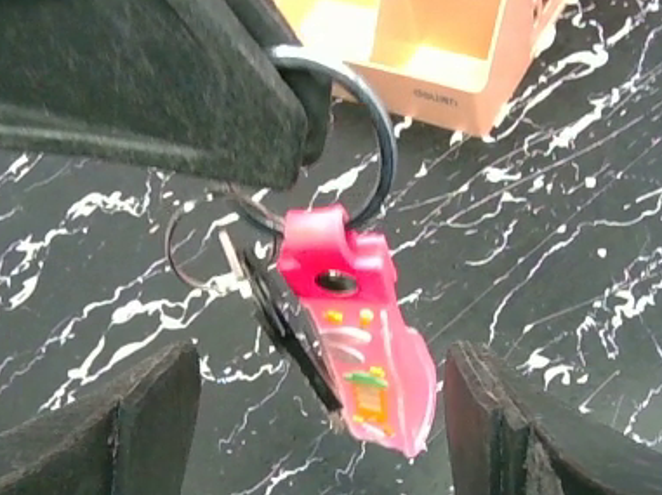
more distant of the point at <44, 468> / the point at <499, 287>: the point at <499, 287>
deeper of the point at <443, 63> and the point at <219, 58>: the point at <443, 63>
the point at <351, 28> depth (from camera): 49.1 centimetres
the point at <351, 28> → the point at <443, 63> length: 7.1 centimetres
